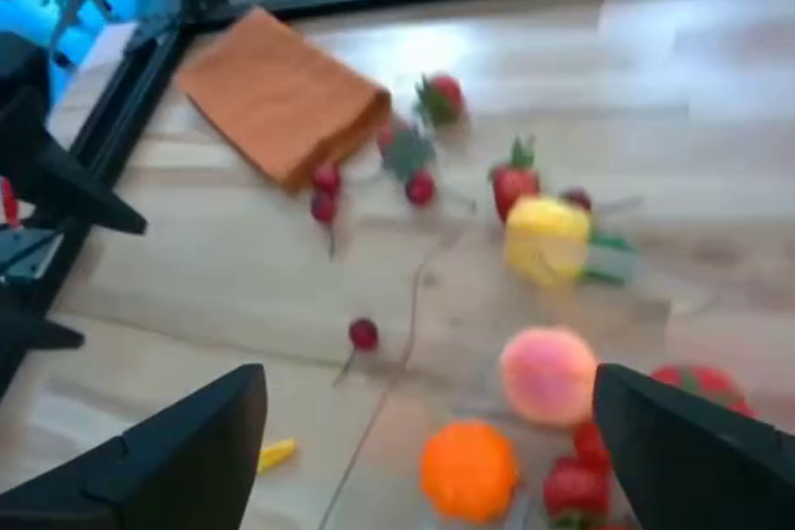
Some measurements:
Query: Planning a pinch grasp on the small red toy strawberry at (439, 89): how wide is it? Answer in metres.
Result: 0.033 m
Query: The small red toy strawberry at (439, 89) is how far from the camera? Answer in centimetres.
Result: 40.9 cm
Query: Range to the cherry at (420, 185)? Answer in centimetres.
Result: 39.4 cm
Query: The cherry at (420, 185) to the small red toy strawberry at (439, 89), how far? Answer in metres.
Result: 0.079 m
